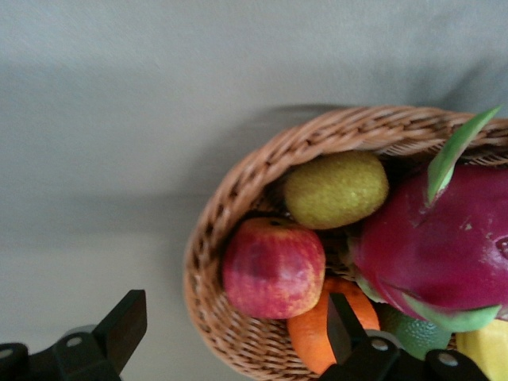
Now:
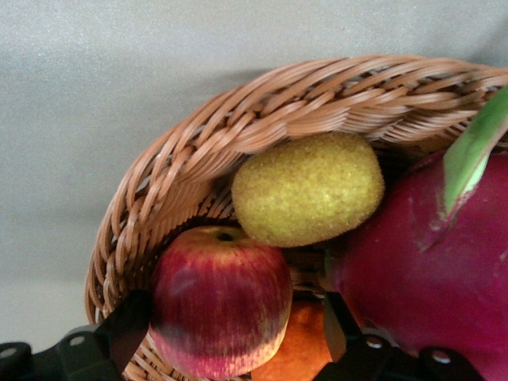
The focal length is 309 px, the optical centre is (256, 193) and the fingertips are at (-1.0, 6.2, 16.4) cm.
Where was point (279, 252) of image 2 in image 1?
[316, 234]
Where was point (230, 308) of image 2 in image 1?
[289, 266]
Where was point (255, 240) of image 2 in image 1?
[301, 225]
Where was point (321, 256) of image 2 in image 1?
[342, 240]
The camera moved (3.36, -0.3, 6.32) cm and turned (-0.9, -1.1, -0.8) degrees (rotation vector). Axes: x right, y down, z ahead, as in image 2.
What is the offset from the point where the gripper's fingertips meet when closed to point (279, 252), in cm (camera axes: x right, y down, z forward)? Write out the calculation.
In image 1: (316, 234)
Lens distortion: small
With the camera's turn undone = (316, 234) rotated by (0.9, 1.1, 0.8) degrees = (322, 230)
Disparity in x = 322 - 279 = 43 px
Pixels from centre = 322 - 256 = 66 px
Depth = (focal length × move right - pixels from centre × move ahead) / disparity = (309 × 3.36 - 66 × 6.32) / 43 = (1038.24 - 417.12) / 43 = 621.12 / 43 = 14.4 cm
Right of the camera = (x - centre x) × depth / focal length = (279 - 256) × 14.4 / 309 = 1.1 cm
Down from the camera = (y - centre y) × depth / focal length = (252 - 193) × 14.4 / 309 = 2.7 cm
Offset = (right, down, depth) - fingertips = (1.1, 2.7, 14.4) - (-1.0, 6.2, 16.4) = (2.1, -3.5, -2.0) cm
If I closed now, would that point be between the fingertips? no
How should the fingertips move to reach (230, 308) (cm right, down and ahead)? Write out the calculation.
In image 1: (289, 266)
Lens distortion: small
With the camera's turn undone = (289, 266) rotated by (0.9, 1.1, 0.8) degrees = (294, 262)
Disparity in x = 294 - 230 = 64 px
Pixels from centre = 294 - 256 = 38 px
Depth = (focal length × move right - pixels from centre × move ahead) / disparity = (309 × 3.36 - 38 × 6.32) / 64 = (1038.24 - 240.16) / 64 = 798.08 / 64 = 12.5 cm
Right of the camera = (x - centre x) × depth / focal length = (230 - 256) × 12.5 / 309 = -1.1 cm
Down from the camera = (y - centre y) × depth / focal length = (308 - 193) × 12.5 / 309 = 4.7 cm
Offset = (right, down, depth) - fingertips = (-1.1, 4.7, 12.5) - (-1.0, 6.2, 16.4) = (-0.1, -1.5, -3.9) cm
If I closed now, would that point be between the fingertips? no
